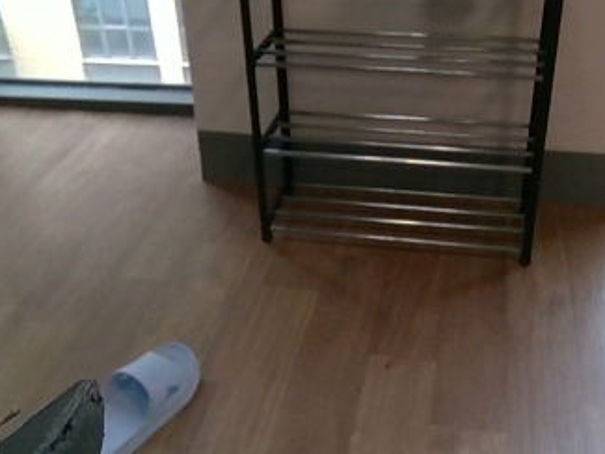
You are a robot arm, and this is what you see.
the surface at (131, 147) z-depth (m):
1.58
depth excess of the surface at (224, 214) over the surface at (209, 415) (m):
0.41
3D dist the surface at (75, 267) to the surface at (257, 333) (m):
0.35
